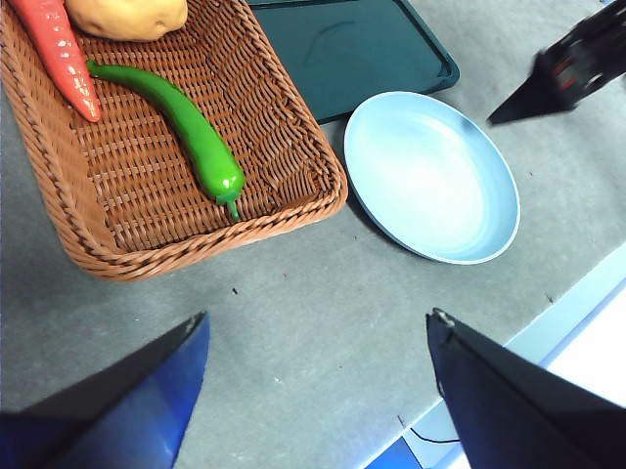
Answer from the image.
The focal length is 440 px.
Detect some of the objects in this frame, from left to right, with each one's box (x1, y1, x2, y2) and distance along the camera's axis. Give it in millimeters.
- brown wicker basket: [1, 0, 347, 280], 324 mm
- red chili pepper: [9, 0, 101, 122], 317 mm
- green chili pepper: [87, 61, 245, 221], 321 mm
- dark green tray: [249, 0, 459, 122], 495 mm
- light blue plate: [344, 92, 520, 264], 463 mm

